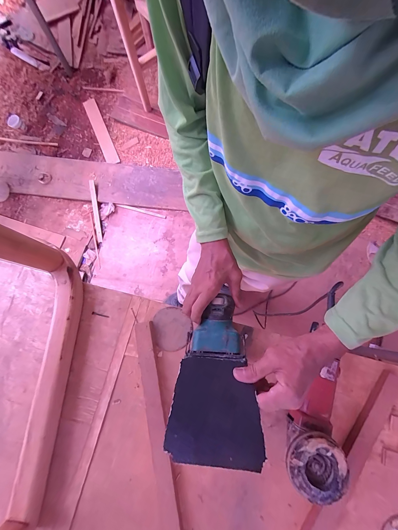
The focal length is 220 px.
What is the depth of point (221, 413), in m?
0.296
